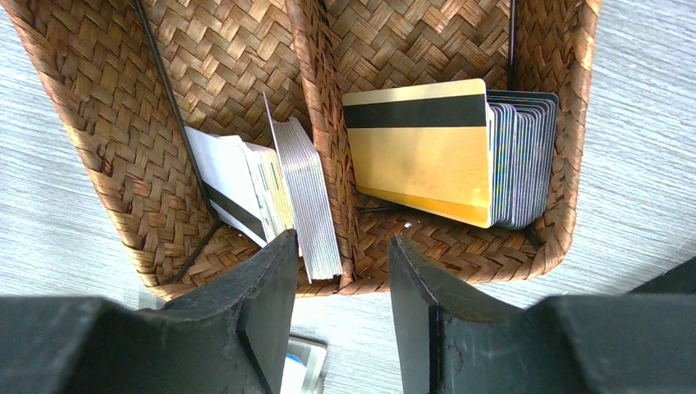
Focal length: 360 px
What depth would a depth sensor at the camera report for the spot at (418,41)? Measure in inches.
about 7.3 inches
If I'm looking through this camera, how far away is the spot at (411,54)? Measure in inches.
about 7.4 inches
What's the camera's distance to the spot at (607,88)? Measure in inches.
about 7.5 inches
Going by depth from the camera, is the spot at (16,125) the nearer one relative to the spot at (304,288)?
no
In this photo, does the spot at (628,33) lie less than 20 inches from the point the shot was taken from?
yes
For this image, determine the depth of the spot at (422,192). Measure in inches.
about 6.9 inches
